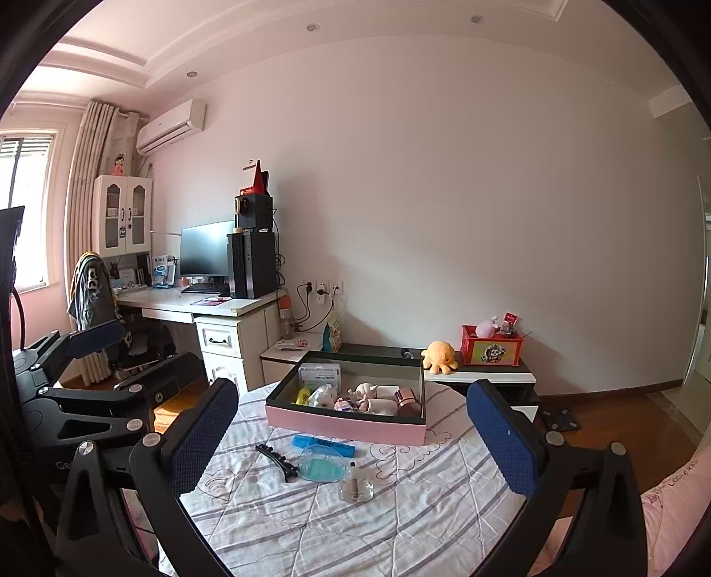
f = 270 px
* **distance from camera to point 517,124:** 119.4 cm
* **point 413,508 depth value:** 27.6 cm
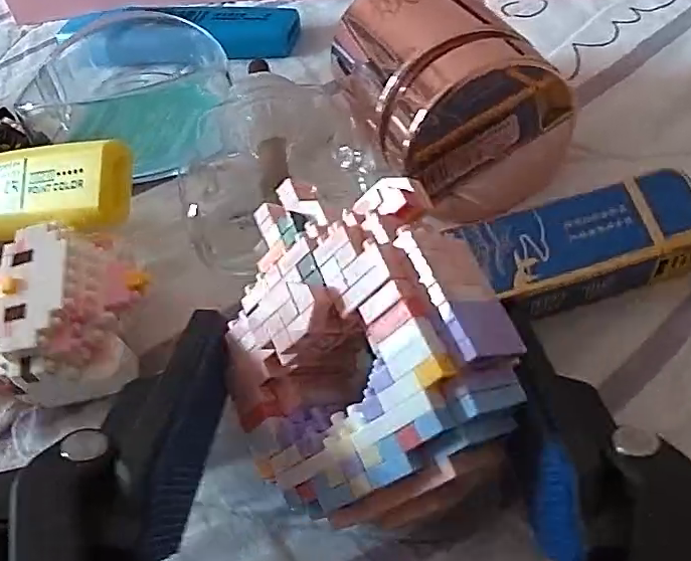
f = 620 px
* **distance from camera to point 613,510:** 7.3 cm
* **point 607,466 depth value:** 7.7 cm
